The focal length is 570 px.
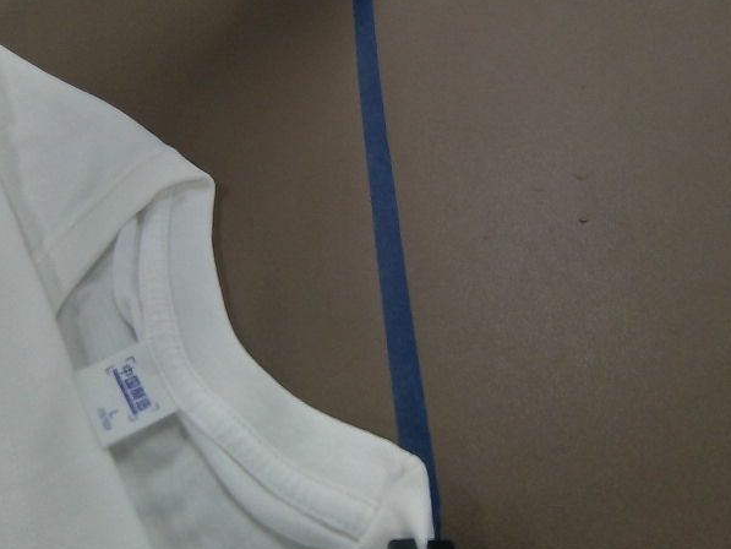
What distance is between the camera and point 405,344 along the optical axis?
19.4 cm

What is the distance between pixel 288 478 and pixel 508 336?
8.5 centimetres

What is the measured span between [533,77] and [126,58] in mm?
200

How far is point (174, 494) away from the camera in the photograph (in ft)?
0.580

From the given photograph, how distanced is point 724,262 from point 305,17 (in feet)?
0.733

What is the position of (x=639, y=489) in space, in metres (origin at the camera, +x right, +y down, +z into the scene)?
(0.080, 0.063, 0.164)

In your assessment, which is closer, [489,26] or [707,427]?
[707,427]

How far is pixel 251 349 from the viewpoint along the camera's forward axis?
198 millimetres

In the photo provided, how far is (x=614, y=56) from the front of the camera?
25.8 cm

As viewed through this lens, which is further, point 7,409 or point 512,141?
point 512,141

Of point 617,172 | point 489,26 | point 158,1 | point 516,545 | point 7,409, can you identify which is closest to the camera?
point 516,545

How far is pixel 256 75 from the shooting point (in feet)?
0.890

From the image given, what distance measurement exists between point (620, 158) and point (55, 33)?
0.950ft

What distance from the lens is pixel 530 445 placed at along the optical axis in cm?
17.3

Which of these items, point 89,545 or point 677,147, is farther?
point 677,147

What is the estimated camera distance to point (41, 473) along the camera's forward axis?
175 mm

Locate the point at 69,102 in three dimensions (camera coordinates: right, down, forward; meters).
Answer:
(-0.141, -0.082, 0.269)

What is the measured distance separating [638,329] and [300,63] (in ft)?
0.629

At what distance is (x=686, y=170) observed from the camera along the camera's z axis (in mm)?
222

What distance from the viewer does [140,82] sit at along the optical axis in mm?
276

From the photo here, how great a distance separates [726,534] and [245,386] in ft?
0.487

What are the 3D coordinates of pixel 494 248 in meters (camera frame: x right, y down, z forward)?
(0.048, -0.010, 0.211)

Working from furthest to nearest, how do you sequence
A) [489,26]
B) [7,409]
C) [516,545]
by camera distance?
[489,26] > [7,409] > [516,545]
